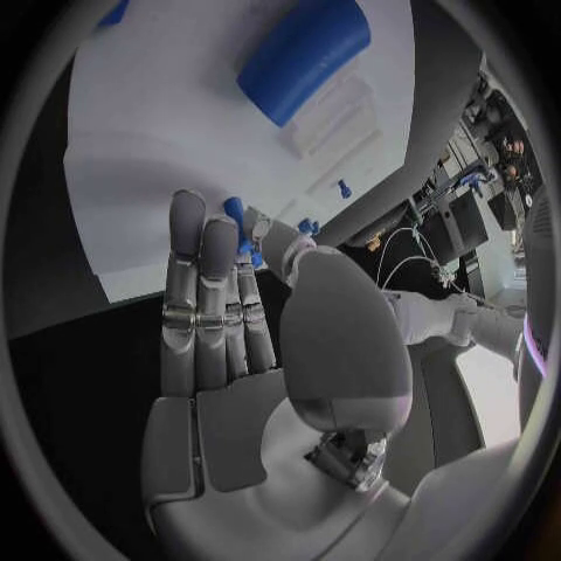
Out of point column 402, row 154 and point column 220, row 138, the one further from the camera is point column 402, row 154.
Point column 200, row 118 and point column 306, row 117 are 7 centimetres apart.
Between point column 333, row 209 and point column 228, row 136, the nearer to the camera turns out to be point column 228, row 136.
The camera is separated from point column 297, row 126 by 10 centimetres.
The actual distance between point column 333, row 209 and point column 297, row 126 is close to 20 centimetres.
Taking point column 200, row 118 as the reference, point column 306, row 117 is farther away by 3 centimetres.
From point column 228, row 136 to point column 402, row 154 it is 28 centimetres.
